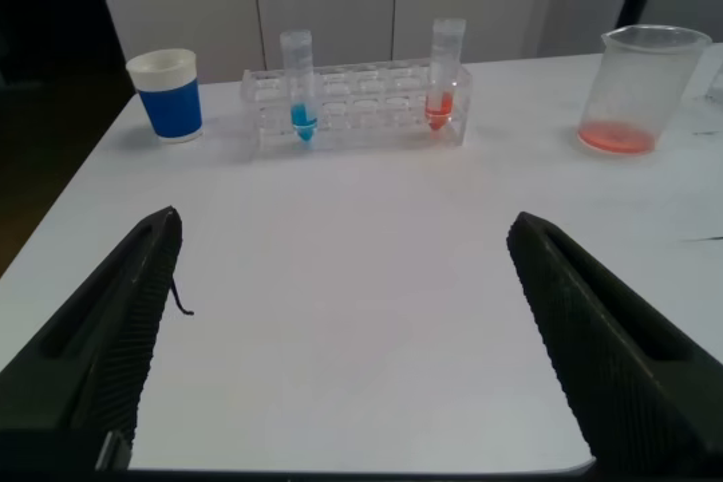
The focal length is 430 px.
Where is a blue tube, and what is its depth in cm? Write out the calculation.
Location: (300, 91)
Endpoints: (295, 30), (306, 142)
Span in the image = sqrt((306 - 295)^2 + (142 - 30)^2) = 113 px
Actual span: about 11.3 cm
Depth = focal length * actual span / span in the image = 430 * 11.3 / 113 = 43.0 cm
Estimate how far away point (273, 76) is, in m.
0.496
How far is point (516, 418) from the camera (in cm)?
24.5
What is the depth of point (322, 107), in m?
0.457
